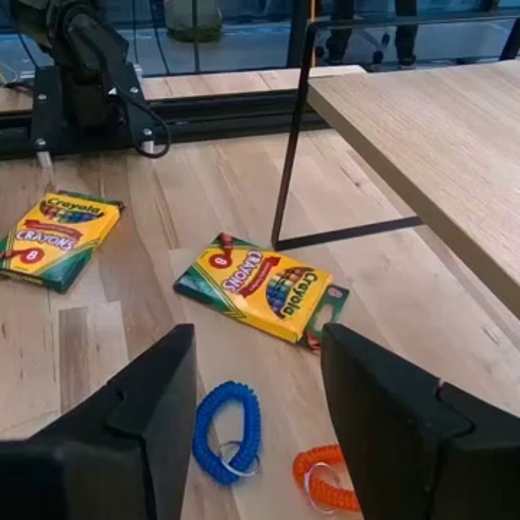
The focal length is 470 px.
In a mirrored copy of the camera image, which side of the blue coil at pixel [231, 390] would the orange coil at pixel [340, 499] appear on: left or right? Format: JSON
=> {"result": "left"}
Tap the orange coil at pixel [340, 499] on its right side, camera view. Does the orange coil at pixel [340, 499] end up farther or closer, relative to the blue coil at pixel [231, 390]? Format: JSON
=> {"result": "closer"}
